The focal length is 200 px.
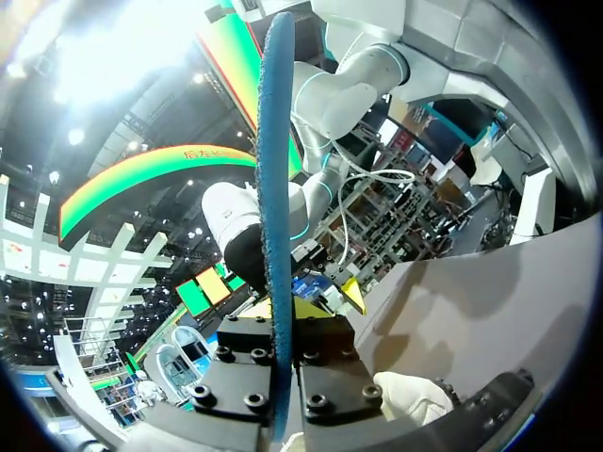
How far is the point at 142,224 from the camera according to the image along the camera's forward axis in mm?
4662

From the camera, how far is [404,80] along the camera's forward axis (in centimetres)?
34.2

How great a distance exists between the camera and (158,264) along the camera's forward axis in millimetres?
5465

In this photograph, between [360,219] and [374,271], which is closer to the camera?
[374,271]

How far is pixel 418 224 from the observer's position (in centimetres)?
223.8

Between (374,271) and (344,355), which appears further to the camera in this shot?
(374,271)

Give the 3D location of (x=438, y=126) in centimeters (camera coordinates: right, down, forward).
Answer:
(385.0, -262.6, 379.4)

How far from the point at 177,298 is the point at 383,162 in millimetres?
8690

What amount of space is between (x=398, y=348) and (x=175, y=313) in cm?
855.3

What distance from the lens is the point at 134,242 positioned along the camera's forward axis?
4750mm

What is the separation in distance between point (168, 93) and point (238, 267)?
5.00m

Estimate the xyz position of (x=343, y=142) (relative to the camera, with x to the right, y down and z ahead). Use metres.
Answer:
(0.681, -1.141, 2.543)

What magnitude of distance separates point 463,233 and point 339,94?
8.312ft

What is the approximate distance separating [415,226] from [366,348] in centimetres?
232.3

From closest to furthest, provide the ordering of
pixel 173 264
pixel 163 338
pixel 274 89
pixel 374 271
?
pixel 274 89, pixel 374 271, pixel 163 338, pixel 173 264

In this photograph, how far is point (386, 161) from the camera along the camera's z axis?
8.016 ft

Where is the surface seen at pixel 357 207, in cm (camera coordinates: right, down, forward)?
(81.1, -22.4, 246.5)

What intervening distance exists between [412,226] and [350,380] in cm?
262.2

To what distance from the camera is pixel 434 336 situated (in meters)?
0.22

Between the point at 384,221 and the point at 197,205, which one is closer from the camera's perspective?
the point at 384,221

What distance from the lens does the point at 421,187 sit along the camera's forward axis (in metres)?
2.37

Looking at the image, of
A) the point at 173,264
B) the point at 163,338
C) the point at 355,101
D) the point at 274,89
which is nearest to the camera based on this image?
the point at 274,89

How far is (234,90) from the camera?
367.8 centimetres
